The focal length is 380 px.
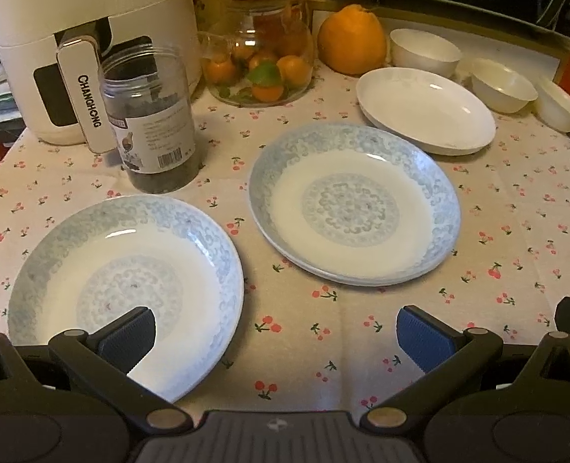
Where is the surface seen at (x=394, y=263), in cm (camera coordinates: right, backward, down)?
(8.2, -26.9, 2.4)

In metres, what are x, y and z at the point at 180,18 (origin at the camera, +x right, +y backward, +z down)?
(-0.105, -0.324, -0.216)

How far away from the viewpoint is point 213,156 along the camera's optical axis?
13.63 inches

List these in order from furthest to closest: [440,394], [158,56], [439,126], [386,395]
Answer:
[439,126]
[158,56]
[386,395]
[440,394]

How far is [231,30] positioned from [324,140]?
15.8cm

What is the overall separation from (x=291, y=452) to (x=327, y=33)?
0.48m

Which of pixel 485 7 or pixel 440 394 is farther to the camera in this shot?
pixel 485 7

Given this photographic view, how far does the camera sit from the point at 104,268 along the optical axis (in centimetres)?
25.6

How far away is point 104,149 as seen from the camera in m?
0.31

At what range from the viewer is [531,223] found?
12.09 inches

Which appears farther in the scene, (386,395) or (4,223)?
(4,223)

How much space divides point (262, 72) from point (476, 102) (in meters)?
0.26

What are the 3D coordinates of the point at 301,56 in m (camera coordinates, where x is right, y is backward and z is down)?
(0.020, -0.399, -0.202)

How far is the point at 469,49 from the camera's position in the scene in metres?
0.50

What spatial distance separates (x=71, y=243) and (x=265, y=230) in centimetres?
15.3

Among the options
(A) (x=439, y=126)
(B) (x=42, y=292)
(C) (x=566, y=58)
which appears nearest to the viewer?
(B) (x=42, y=292)

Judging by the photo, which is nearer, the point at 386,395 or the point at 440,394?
the point at 440,394

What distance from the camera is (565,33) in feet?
1.30

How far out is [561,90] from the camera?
17.18 inches

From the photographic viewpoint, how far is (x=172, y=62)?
254 millimetres

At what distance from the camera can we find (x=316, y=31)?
503mm

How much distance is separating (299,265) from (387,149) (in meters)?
0.15

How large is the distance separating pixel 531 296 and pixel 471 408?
0.26m
